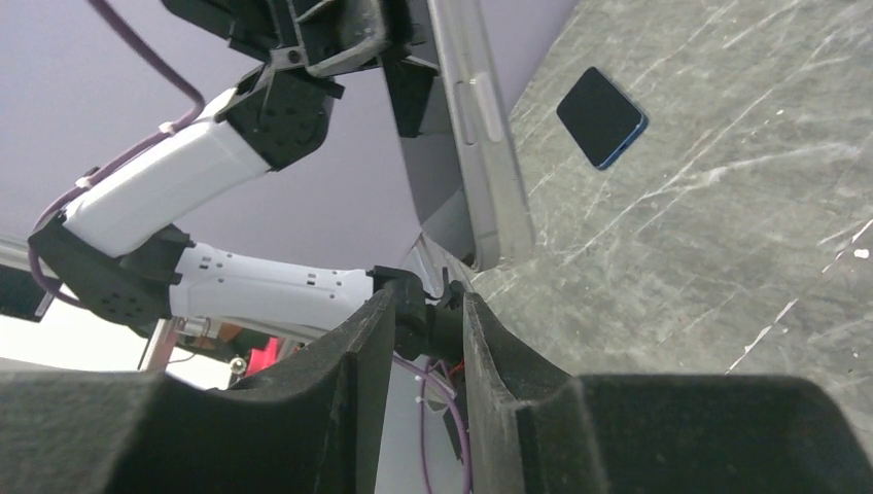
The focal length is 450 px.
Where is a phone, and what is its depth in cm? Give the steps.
Position in the image: (604, 120)
Edges: (576, 141), (622, 93)
Apparent span = sqrt((622 - 576)**2 + (141 - 93)**2) = 66 px
Actual span ~ 7.0 cm
Depth = focal length * actual span / apparent span = 450 * 7.0 / 66 = 47.7 cm
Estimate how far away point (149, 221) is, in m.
0.370
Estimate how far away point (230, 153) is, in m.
0.330
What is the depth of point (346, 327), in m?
0.108
